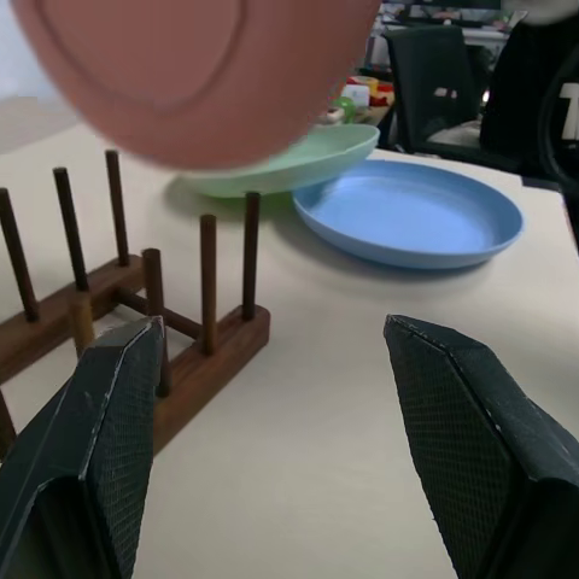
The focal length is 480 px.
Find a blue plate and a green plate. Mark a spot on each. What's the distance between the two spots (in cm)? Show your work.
Blue plate: pixel (390, 211), depth ~ 44.1 cm
Green plate: pixel (304, 169), depth ~ 39.5 cm
Offset across the image ~ 9.1 cm
Depth offset = 44.1 - 39.5 = 4.6 cm
Total distance = sqrt(offset across the image**2 + depth offset**2) = sqrt(9.1**2 + 4.6**2) = 10.2 cm
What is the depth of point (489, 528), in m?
0.065
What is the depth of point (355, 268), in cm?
36.7
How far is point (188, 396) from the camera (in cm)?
24.2
